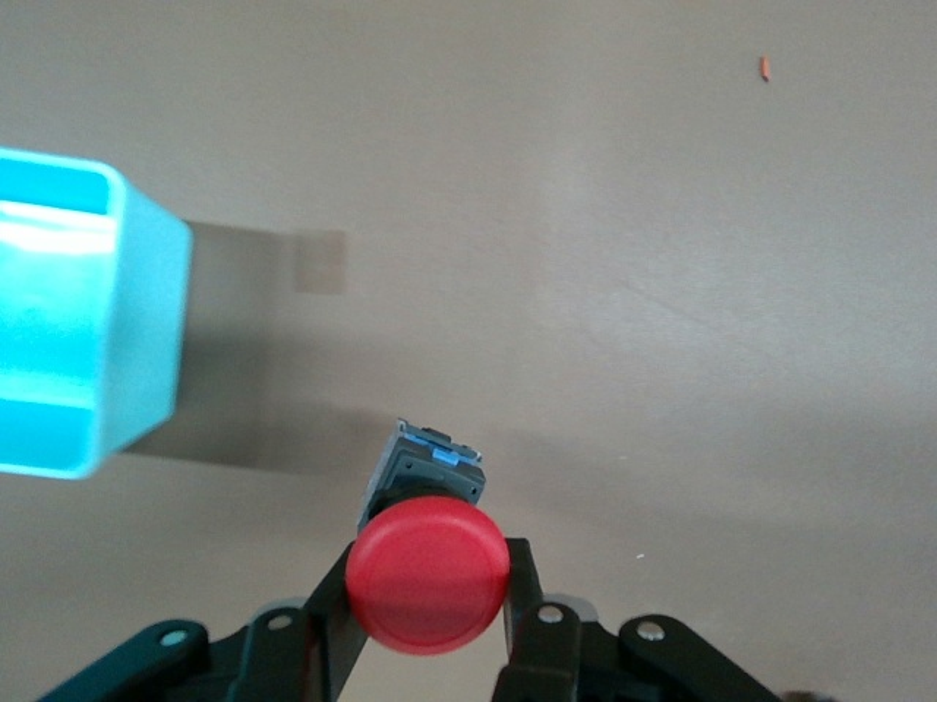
Should someone behind the camera, looking the same way, grab the cyan box @ (92,255) with their left or right hand if they want to reach across their body?
right

Facing the lens head-on, would the cyan box @ (92,255) be off to your left or right?
right

